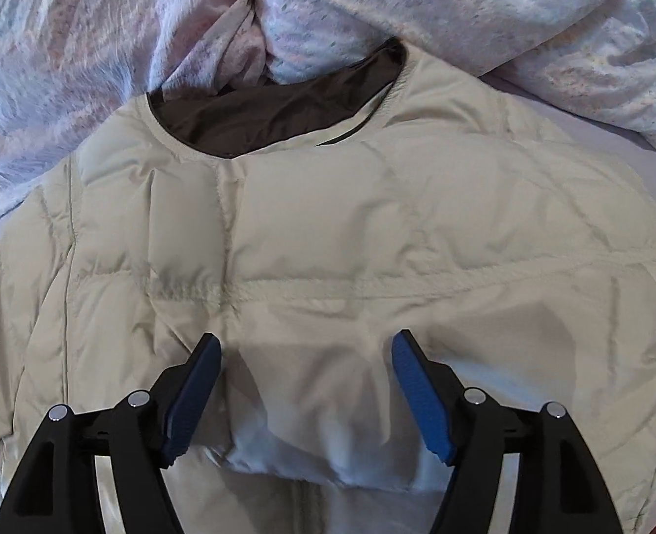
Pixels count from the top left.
### Tell me how far into the scene the crumpled floral quilt near x=110, y=38 sits, measured from the camera. Report lengths in centimetres.
14.0 centimetres.

### Please report the distance between the lens and the cream puffer jacket near x=356, y=244. Report lengths in centimetres.
13.8 centimetres.

### Is it more than 7.5 centimetres from the camera to pixel x=279, y=238?
Yes.

### How far from the camera would you say pixel x=509, y=336 is? Report lengths in centimetres.
11.2 centimetres.

### distance from camera to pixel x=447, y=196? Report lengths in centimetres.
14.9 centimetres.

